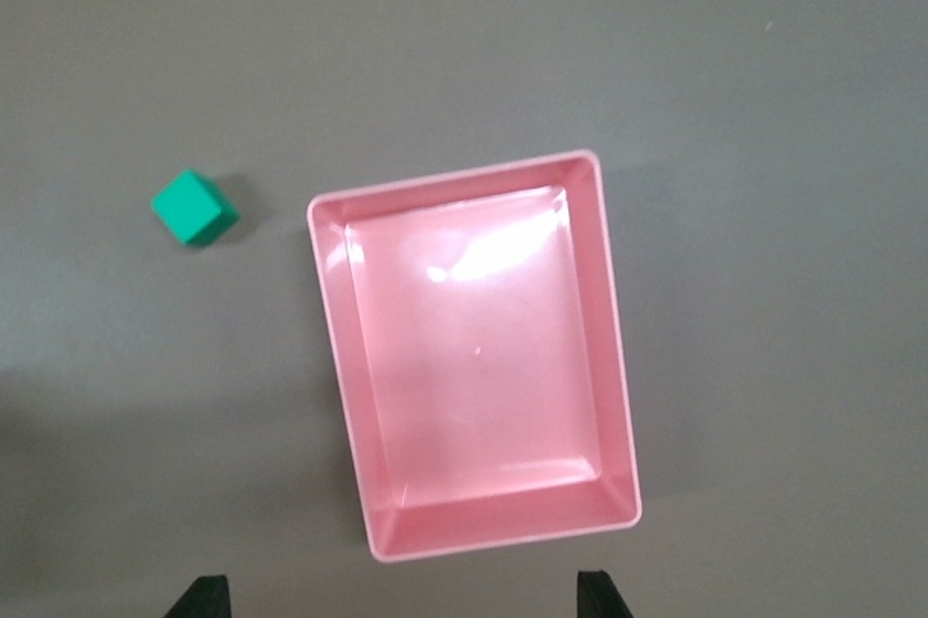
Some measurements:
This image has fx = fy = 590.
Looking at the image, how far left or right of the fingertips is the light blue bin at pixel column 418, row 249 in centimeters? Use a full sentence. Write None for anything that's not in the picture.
None
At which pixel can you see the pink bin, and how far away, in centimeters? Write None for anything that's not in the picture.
column 614, row 381, 51.7 cm
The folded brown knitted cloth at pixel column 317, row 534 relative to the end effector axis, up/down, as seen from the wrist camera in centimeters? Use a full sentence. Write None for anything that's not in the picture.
None
